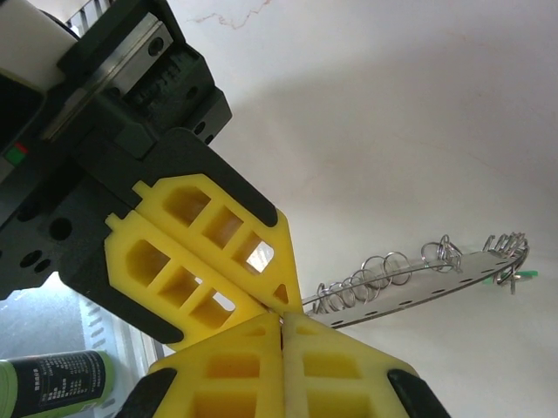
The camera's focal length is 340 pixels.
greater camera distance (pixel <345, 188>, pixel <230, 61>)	pixel <230, 61>
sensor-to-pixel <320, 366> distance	0.072 m
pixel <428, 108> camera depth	0.257 m
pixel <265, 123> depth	0.317 m
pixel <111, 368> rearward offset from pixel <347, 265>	0.056 m
